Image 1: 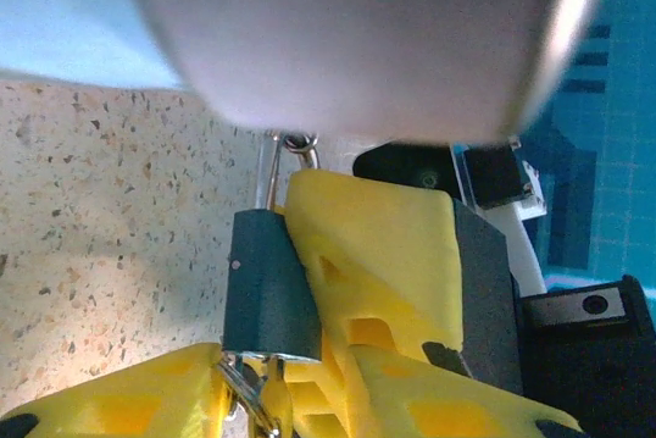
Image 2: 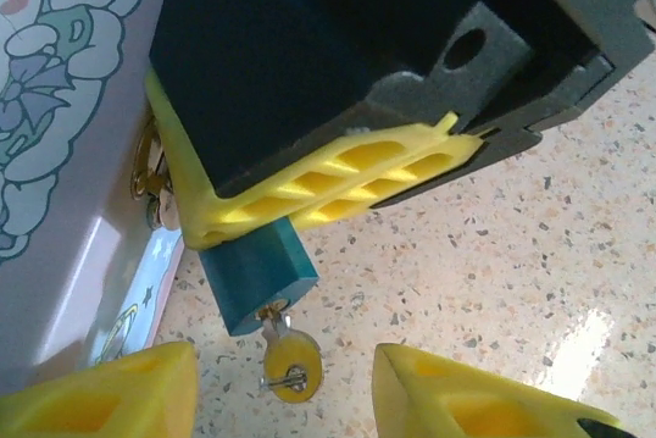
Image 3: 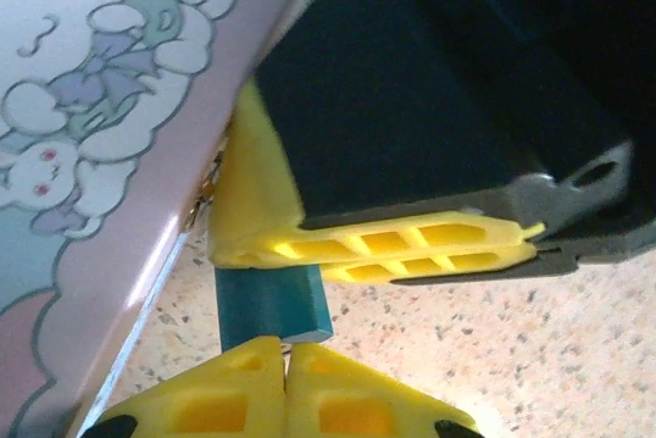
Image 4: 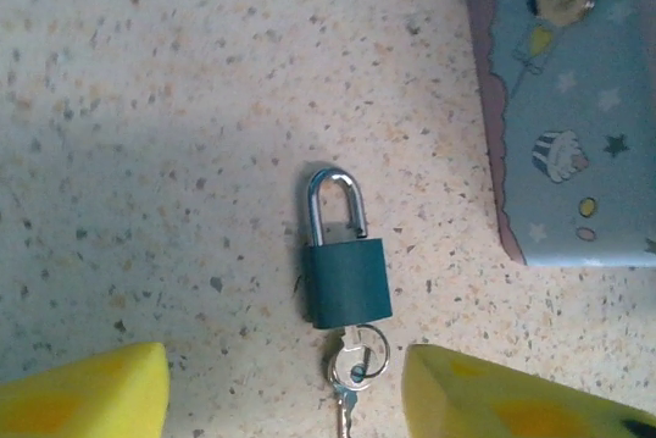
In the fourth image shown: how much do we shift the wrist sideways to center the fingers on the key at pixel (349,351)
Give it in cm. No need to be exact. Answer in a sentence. The left/right gap between the gripper fingers and the key at pixel (349,351) measures 2 cm right.
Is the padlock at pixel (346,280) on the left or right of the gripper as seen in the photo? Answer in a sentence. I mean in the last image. To reach the padlock at pixel (346,280), the hand has to go right.
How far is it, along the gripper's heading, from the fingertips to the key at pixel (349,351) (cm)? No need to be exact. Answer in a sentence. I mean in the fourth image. Moving straight along its axis, the tool tip reaches the level of the key at pixel (349,351) after 4 cm.
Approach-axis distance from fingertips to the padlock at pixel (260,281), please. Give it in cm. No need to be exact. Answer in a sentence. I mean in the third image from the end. The axial distance from the jaws to the padlock at pixel (260,281) is 1 cm.
